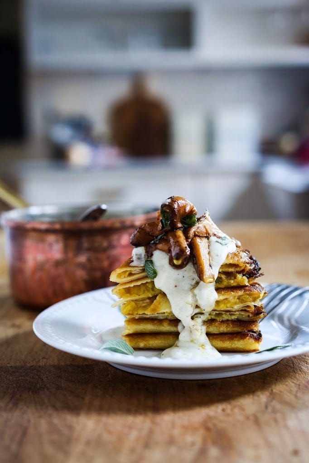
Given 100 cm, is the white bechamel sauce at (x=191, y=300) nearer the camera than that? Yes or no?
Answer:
yes
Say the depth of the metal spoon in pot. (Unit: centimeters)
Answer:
The distance from the camera to the metal spoon in pot is 75.6 cm.
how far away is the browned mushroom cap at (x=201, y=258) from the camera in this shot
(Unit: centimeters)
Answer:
Relative to the camera, the browned mushroom cap at (x=201, y=258) sits at a depth of 58.4 cm.
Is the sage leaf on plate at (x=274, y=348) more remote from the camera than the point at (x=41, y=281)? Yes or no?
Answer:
no
